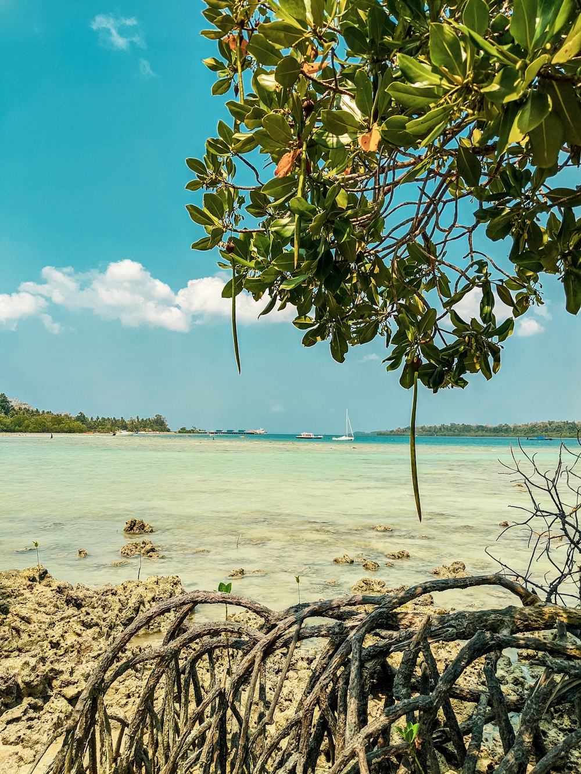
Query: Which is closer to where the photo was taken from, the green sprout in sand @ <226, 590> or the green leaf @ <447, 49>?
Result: green leaf
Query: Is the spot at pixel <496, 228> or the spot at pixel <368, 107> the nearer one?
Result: spot at pixel <368, 107>
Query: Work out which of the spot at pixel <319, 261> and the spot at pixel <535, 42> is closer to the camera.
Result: spot at pixel <535, 42>
